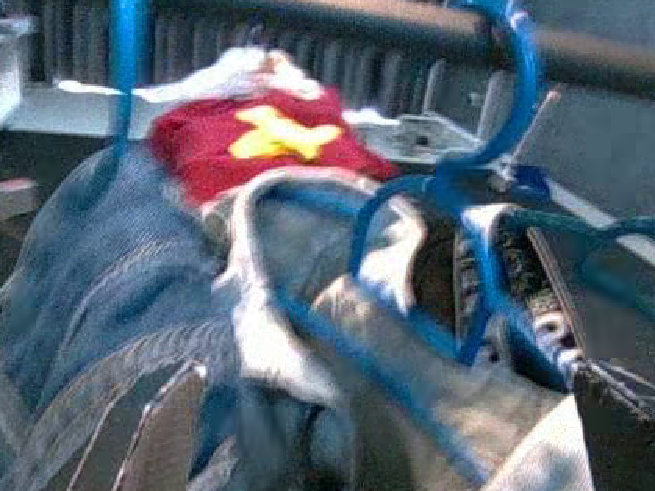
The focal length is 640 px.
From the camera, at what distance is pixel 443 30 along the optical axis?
22.8cm

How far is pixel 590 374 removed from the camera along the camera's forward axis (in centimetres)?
9.4

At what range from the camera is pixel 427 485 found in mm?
220

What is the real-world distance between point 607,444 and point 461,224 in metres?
0.138

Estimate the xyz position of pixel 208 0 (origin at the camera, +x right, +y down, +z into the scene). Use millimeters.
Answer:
(-39, -80, 213)

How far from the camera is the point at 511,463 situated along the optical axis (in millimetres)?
168

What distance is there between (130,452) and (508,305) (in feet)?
0.508

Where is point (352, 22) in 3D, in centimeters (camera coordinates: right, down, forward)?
(0.9, -7.6, 22.2)

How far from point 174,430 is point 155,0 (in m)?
0.161

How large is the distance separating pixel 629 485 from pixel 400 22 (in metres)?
0.176

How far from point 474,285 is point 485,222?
2.3cm

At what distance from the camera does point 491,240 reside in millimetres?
218

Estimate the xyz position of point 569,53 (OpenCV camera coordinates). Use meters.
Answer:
(0.090, -0.071, 0.236)

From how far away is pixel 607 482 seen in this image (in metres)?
0.101

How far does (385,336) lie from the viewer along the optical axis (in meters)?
0.242

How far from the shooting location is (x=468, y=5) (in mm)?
231

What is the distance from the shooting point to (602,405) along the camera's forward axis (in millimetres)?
92
